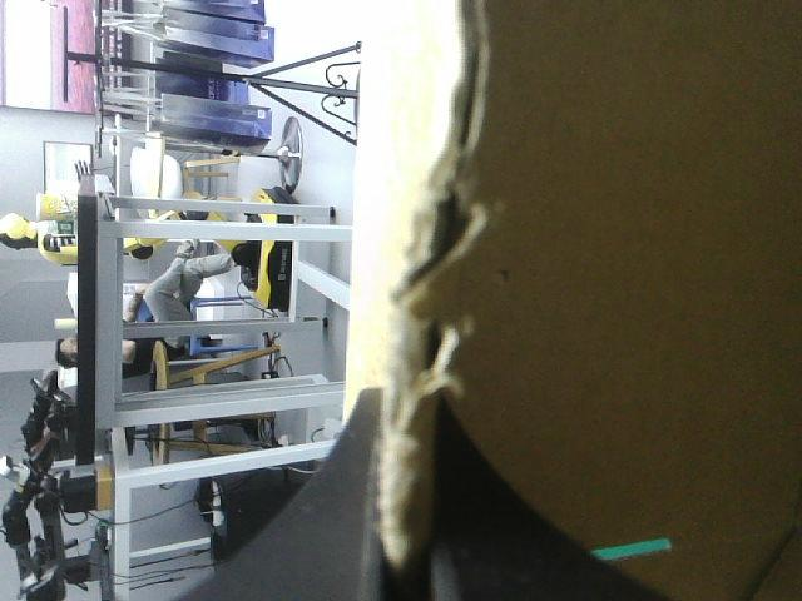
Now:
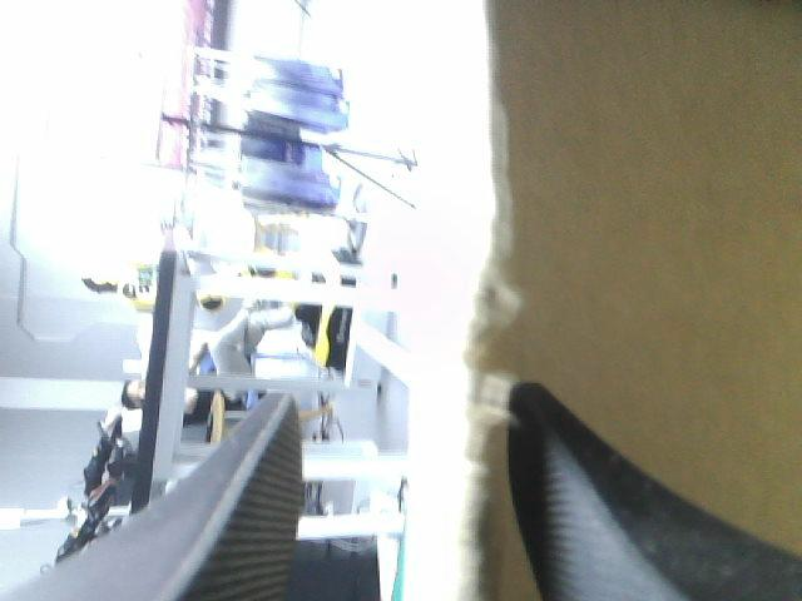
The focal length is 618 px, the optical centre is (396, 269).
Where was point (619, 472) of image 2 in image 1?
on the gripper
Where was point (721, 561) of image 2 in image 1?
on the gripper
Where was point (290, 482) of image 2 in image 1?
on the gripper
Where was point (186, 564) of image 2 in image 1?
on the gripper
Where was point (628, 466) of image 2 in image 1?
on the gripper
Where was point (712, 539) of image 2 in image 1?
on the gripper
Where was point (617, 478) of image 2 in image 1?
on the gripper
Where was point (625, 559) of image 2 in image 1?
on the gripper
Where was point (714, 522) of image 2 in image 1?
on the gripper
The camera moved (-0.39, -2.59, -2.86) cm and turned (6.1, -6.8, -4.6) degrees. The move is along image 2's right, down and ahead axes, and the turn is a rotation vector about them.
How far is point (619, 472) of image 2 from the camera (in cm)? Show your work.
Match in image 1: it moves with the camera, so can't triangulate
Depth by eye ≈ 8.4 cm
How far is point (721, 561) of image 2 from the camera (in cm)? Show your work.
Match in image 1: it moves with the camera, so can't triangulate
Depth by eye ≈ 6.3 cm
